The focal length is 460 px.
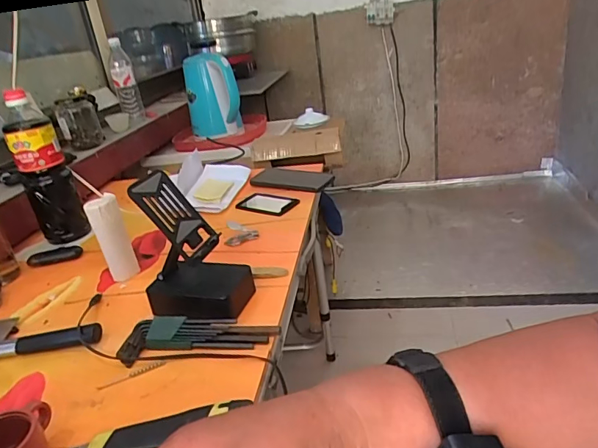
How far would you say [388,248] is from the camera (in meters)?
1.721

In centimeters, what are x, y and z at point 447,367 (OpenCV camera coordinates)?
(9.0, 8.7, 27.8)

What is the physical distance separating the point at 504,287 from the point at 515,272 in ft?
0.289

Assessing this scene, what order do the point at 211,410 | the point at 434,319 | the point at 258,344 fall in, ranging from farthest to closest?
the point at 434,319
the point at 258,344
the point at 211,410

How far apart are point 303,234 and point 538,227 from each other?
1.213 meters

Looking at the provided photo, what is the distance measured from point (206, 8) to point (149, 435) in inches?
81.42

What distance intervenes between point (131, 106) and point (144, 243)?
2.271ft

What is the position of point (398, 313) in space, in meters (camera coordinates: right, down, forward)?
(0.298, 0.267, 1.371)

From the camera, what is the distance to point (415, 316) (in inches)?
53.27

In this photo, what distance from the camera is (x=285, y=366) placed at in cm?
123.1

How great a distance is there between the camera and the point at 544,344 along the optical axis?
11.32 inches

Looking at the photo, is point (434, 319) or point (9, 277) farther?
point (434, 319)

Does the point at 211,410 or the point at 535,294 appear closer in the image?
the point at 211,410

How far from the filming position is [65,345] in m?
0.539

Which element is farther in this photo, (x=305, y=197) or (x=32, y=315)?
(x=305, y=197)

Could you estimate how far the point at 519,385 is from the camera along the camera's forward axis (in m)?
0.268

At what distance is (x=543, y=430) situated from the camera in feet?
0.866

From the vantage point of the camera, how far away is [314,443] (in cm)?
22.8

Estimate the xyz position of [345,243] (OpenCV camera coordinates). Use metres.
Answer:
(0.185, 0.077, 1.819)

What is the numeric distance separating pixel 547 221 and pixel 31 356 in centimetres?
163.3

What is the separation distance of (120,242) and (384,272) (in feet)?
3.575

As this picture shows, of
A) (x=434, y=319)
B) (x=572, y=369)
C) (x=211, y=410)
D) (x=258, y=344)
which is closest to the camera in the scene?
(x=572, y=369)

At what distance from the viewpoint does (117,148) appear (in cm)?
118.7
